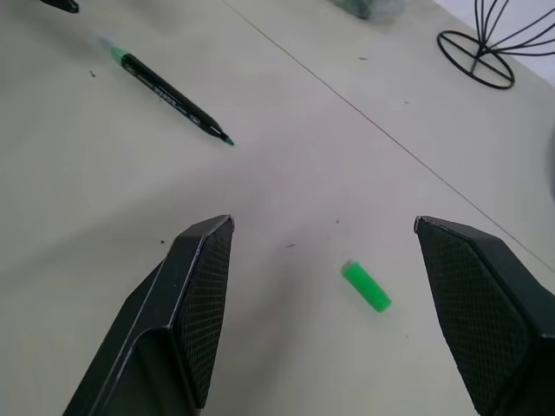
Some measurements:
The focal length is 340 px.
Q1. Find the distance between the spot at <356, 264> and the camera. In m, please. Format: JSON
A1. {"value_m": 0.228}

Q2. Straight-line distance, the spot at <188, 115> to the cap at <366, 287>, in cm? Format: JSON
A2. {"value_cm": 17.3}

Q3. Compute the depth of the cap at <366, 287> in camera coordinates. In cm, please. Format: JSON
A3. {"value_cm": 21.9}

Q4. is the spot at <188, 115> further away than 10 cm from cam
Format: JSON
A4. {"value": true}

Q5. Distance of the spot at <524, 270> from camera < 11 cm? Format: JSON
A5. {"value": true}

